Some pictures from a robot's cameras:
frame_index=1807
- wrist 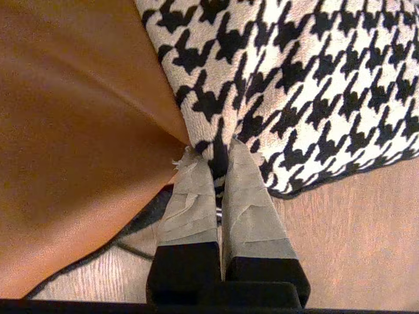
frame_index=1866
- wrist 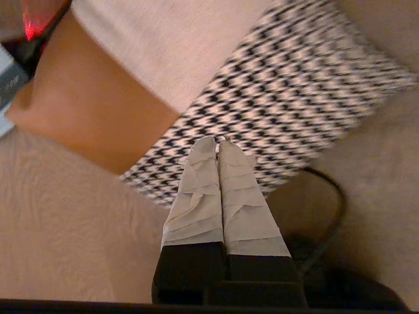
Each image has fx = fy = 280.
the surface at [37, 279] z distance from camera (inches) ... 26.2
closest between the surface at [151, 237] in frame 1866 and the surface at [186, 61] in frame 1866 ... surface at [186, 61] in frame 1866
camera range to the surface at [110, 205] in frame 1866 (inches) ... 22.9
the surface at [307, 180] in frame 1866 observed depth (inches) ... 23.3
